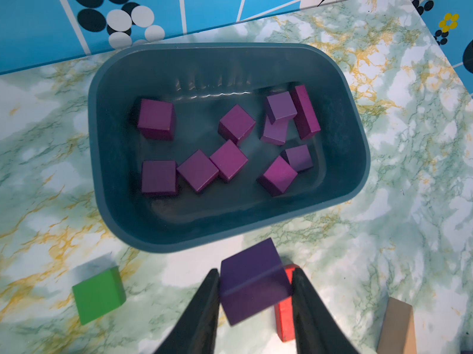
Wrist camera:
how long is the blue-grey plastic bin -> Best guess, 24.8 cm.
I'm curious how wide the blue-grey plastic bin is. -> I'd say 16.4 cm.
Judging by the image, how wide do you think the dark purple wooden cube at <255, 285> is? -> 3.1 cm, roughly.
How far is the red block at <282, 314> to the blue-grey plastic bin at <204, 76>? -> Somewhere around 24.6 cm.
